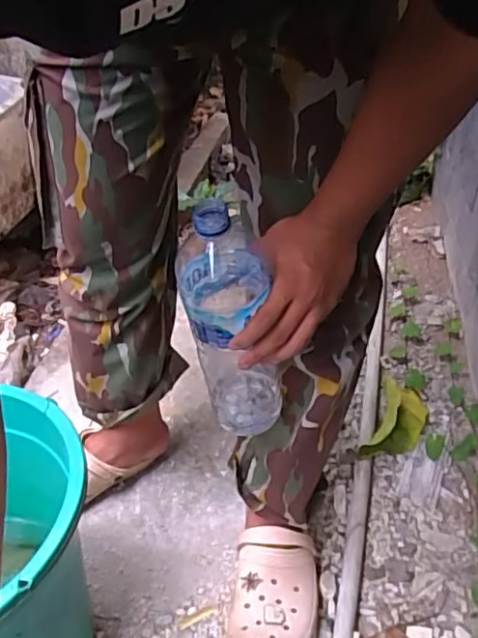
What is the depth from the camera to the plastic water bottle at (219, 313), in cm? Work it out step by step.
Edge pixels: (201, 203), (268, 430)
Actual size across the view ≈ 24.5 cm
Size in the image = sqrt((268 - 201)^2 + (430 - 203)^2) = 237 px
Focal length ≈ 580 px
Distance from the camera = focal length * actual size / size in the image = 580 * 24.5 / 237 = 60.0 cm
